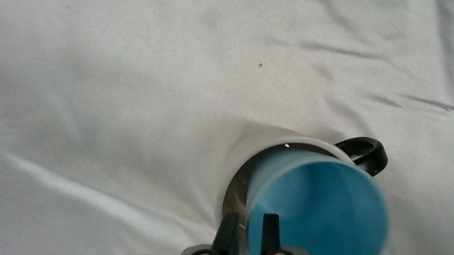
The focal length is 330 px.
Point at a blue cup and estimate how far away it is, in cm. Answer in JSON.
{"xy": [324, 208], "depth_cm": 22.6}
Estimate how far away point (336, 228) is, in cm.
21.0
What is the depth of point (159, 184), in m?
0.27
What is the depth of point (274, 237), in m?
0.14
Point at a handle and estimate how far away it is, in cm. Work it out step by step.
Pixel: (368, 153)
Endpoints: (352, 138), (383, 168)
Size in pixels = sqrt((383 - 352)**2 + (168 - 138)**2) = 43 px
Physical size ~ 3.6 cm
Depth = focal length * physical size / size in pixels = 330 * 3.6 / 43 = 27.6 cm
